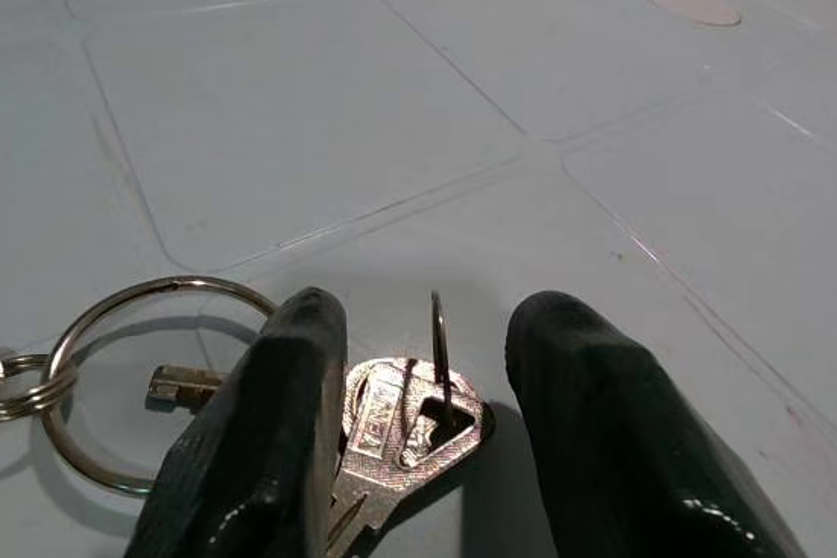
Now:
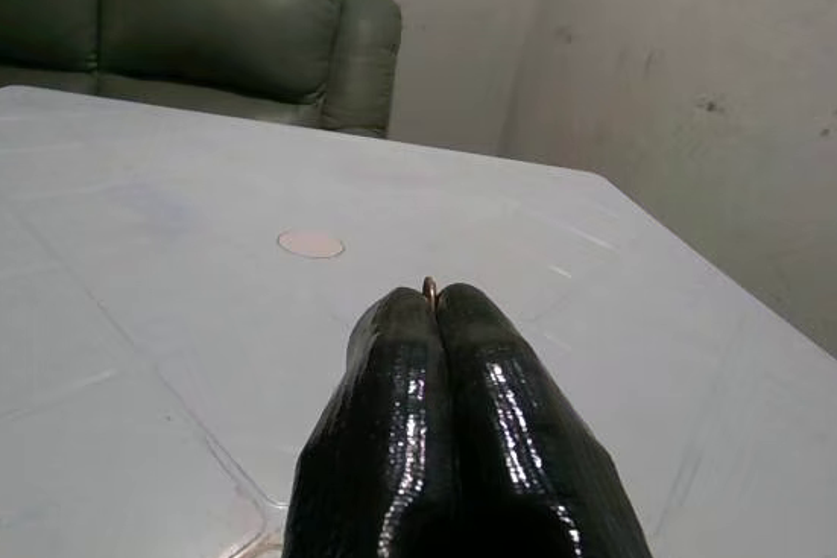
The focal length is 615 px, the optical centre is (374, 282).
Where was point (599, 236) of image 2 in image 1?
out of view
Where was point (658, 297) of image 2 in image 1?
out of view
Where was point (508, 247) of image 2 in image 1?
out of view
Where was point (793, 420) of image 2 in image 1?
out of view
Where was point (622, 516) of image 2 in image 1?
on the gripper
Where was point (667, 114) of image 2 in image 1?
out of view
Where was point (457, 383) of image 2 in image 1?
on the gripper
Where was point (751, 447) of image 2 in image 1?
out of view
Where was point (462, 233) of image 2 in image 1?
out of view
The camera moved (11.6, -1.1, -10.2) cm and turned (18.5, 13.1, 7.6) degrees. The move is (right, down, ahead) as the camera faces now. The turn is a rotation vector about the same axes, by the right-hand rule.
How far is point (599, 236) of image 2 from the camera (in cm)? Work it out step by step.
Same point in image 1: out of view, so can't triangulate
Depth ≈ 56.0 cm
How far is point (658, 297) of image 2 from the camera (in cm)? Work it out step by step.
Same point in image 1: out of view, so can't triangulate
Depth ≈ 44.7 cm
